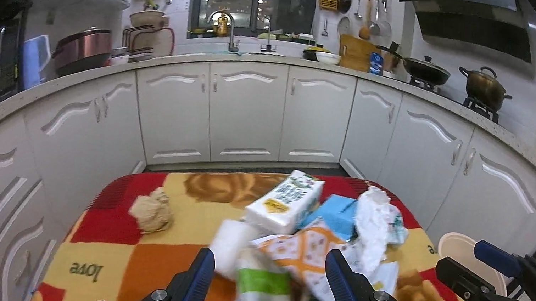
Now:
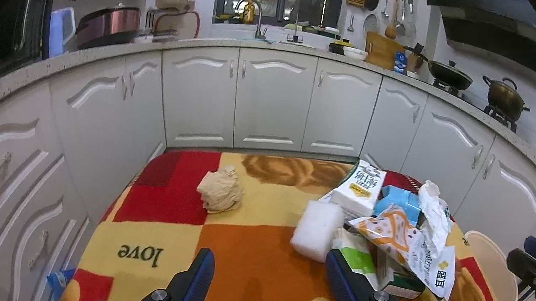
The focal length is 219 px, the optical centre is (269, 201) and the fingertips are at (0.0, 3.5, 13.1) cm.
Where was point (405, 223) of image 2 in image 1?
[329, 239]
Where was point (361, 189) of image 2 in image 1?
[278, 204]
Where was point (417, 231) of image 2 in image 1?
[348, 247]
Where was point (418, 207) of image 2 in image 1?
[351, 219]
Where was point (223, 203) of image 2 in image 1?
[152, 224]
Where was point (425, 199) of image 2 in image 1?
[363, 208]
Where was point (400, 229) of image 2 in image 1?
[316, 247]
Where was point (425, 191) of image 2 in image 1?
[366, 198]
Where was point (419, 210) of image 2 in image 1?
[352, 222]
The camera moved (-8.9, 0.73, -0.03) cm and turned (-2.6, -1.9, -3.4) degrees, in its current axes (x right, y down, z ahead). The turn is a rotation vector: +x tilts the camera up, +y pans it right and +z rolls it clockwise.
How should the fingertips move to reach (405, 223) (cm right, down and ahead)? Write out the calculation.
Match in image 1: (329, 239)
Lens distortion: too large to triangulate
Depth by eye ≈ 21.2 cm
Right of the camera ≈ 15.4 cm
Down from the camera ≈ 2.4 cm
Offset = (right, down, depth) − fingertips = (15.4, 2.4, 21.2) − (0.0, 3.5, 13.1) = (15.4, -1.1, 8.1) cm
Would closing now pinch that exact spot? no
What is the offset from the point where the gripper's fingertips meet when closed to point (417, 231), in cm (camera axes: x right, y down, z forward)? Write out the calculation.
Match in image 1: (348, 247)
Lens distortion: too large to triangulate
Depth by eye ≈ 21.5 cm
Right of the camera ≈ 17.6 cm
Down from the camera ≈ 3.6 cm
Offset = (right, down, depth) − fingertips = (17.6, 3.6, 21.5) − (0.0, 3.5, 13.1) = (17.6, 0.1, 8.4) cm
Would closing now pinch that exact spot? no
